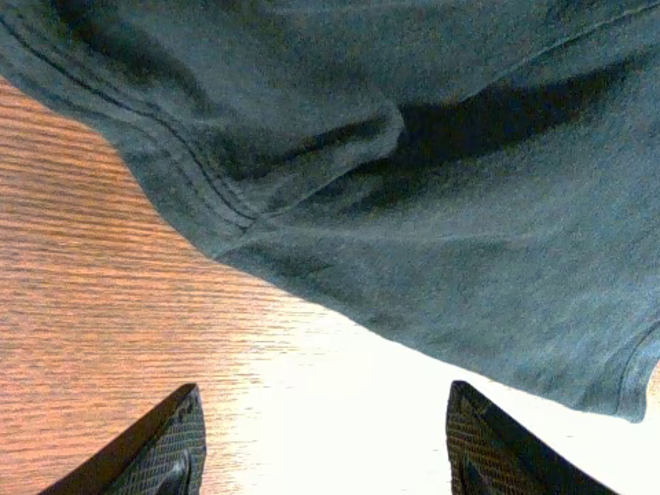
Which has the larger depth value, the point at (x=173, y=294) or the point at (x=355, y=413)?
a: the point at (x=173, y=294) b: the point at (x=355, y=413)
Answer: b
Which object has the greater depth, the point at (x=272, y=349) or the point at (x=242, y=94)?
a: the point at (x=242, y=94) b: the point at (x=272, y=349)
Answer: b
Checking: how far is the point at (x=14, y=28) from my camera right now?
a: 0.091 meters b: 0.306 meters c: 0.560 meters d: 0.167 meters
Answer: a
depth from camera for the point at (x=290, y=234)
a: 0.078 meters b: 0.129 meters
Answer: b
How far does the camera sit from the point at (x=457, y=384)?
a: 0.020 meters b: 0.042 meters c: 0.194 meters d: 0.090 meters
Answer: d
